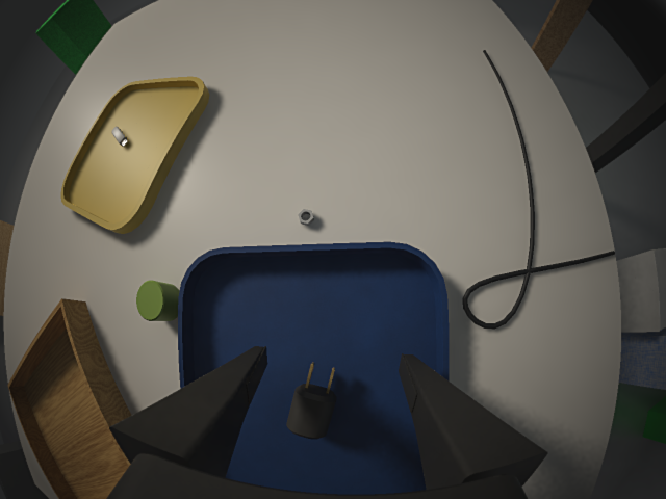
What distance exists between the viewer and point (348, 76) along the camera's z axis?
0.217 meters

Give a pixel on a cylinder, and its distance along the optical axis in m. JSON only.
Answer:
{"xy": [157, 300], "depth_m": 0.156}

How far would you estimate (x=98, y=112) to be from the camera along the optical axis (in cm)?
24.9

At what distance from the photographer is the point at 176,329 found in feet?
0.575

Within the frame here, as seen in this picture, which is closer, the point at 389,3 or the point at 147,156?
the point at 147,156

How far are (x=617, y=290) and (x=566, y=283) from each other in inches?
3.25

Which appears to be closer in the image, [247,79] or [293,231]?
[293,231]

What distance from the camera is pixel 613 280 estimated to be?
0.512 feet

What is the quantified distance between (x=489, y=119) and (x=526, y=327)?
181mm

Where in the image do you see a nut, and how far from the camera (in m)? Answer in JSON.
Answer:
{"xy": [303, 213], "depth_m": 0.185}

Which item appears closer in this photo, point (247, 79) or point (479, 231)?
point (479, 231)

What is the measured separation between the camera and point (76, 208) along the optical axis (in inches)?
7.69

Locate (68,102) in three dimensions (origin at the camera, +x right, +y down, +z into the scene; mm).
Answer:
(-499, -278, 279)

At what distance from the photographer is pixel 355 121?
20.4 centimetres

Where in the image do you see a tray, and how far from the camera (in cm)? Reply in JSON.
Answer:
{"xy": [329, 327], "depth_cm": 16.7}

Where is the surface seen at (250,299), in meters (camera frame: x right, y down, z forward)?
(-0.055, 0.034, 0.174)

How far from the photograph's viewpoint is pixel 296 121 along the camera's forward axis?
207 millimetres

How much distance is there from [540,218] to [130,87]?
1.551 feet

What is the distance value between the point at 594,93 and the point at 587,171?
267.5cm

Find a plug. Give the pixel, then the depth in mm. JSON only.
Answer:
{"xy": [120, 136], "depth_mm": 214}

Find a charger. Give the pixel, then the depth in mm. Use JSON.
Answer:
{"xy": [311, 409], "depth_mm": 133}

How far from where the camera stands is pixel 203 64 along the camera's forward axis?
0.241m
